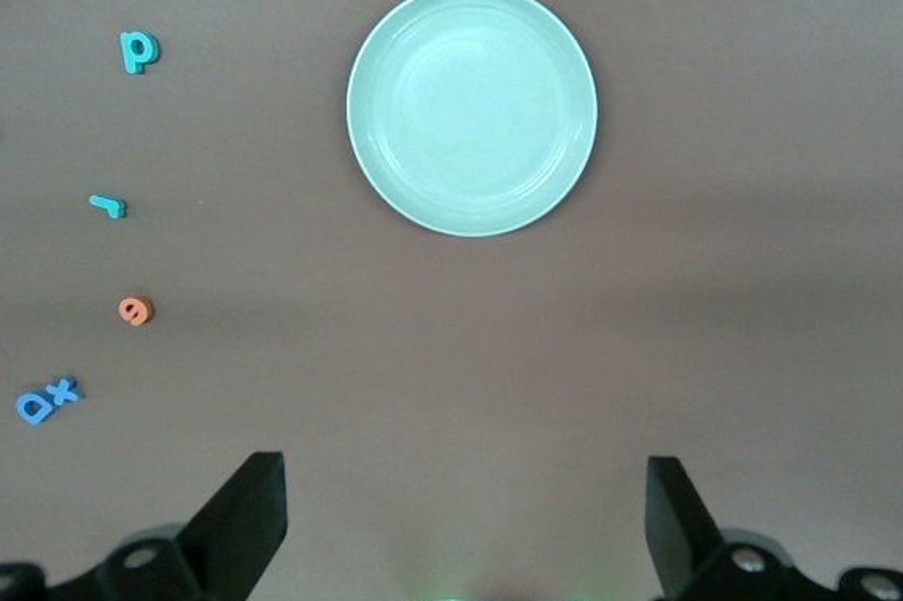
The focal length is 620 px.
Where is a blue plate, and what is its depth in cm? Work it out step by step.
Pixel: (471, 96)
Edges: (347, 109), (595, 109)
Apparent size = 595 - 347 = 248 px
Physical size ≈ 19.7 cm
Distance = focal length · physical size / apparent size = 620 · 19.7 / 248 = 49.2 cm
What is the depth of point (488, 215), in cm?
52.3
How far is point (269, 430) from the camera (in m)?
0.60
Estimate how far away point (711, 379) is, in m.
0.58
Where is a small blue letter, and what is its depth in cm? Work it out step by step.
Pixel: (139, 48)
Edges: (139, 32), (139, 72)
Apparent size = 72 - 32 = 40 px
Physical size ≈ 3.1 cm
Distance = focal length · physical size / apparent size = 620 · 3.1 / 40 = 48.0 cm
